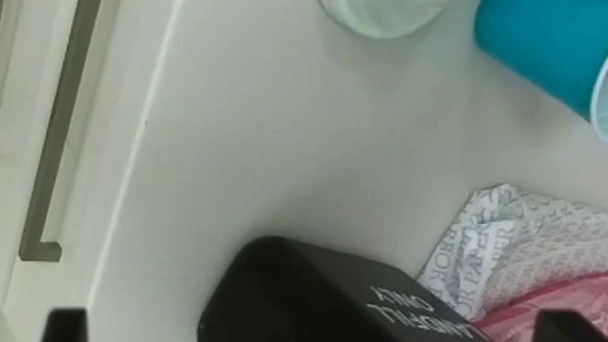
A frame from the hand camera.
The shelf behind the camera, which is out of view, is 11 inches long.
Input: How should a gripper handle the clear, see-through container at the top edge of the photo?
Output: Grip it gently by its sides and keep it upright, in case it is fragile or holds liquid.
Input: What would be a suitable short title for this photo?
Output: Bin and cups, seen from above
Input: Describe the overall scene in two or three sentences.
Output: A pale surface is seen from a wrist or gripper camera, with a long grey handle-like bar on the left. Toward the top are a clear container and a blue cup lying on its side. At the bottom are a black object with white lettering, some crumpled printed paper and something pink, with dark gripper tips at the edges.
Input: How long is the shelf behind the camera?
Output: The shelf behind the camera is 11 inches long.
Input: Which is closest to the camera between the black bin at (325, 335) and the spot at pixel (37, 320)?
Output: the black bin at (325, 335)
